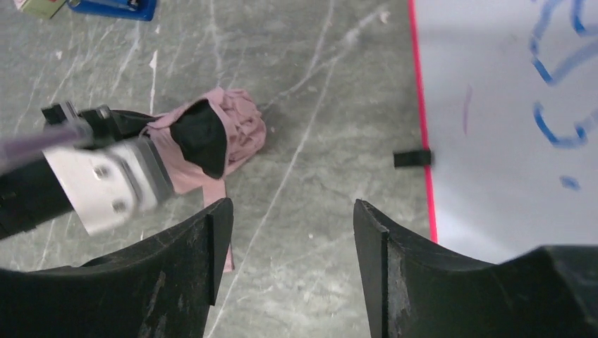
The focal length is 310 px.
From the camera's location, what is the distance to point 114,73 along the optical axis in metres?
0.381

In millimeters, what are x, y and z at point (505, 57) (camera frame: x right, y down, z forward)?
(109, -60, 165)

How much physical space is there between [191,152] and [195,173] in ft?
0.129

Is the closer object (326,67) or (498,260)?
(498,260)

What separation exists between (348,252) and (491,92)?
16.8cm

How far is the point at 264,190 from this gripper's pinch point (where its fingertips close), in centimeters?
15.8

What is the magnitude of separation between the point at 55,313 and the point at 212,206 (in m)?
0.082

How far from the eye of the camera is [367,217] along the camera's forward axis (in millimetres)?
114

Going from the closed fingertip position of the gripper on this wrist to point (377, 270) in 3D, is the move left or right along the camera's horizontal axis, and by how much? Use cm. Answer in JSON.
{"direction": "right", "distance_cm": 3.0}

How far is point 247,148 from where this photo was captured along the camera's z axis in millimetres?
274

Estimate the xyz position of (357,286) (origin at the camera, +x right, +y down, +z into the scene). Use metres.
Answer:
(0.046, 0.105, 0.269)

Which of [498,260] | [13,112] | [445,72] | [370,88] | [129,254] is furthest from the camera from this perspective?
[13,112]

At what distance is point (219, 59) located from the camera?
1.060 ft

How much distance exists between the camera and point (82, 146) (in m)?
0.168

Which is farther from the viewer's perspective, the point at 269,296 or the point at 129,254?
the point at 269,296

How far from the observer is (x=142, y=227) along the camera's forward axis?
1.188 feet

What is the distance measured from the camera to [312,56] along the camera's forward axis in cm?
28.5

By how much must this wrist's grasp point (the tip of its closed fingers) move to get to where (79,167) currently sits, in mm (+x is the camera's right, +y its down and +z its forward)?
(-111, -19, 8)

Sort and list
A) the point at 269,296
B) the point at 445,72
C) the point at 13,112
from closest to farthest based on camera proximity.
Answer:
1. the point at 445,72
2. the point at 269,296
3. the point at 13,112

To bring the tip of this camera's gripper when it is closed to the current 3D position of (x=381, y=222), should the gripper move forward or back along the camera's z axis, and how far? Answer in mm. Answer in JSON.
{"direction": "back", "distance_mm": 42}

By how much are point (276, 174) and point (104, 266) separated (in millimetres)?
231

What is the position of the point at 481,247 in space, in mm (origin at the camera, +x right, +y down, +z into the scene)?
(109, 49, 186)

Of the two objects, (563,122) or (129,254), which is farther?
(563,122)

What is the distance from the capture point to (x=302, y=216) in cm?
28.8

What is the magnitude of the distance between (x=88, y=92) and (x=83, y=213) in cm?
31.3

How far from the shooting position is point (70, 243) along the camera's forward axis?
0.411 meters

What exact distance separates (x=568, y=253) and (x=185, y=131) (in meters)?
0.252
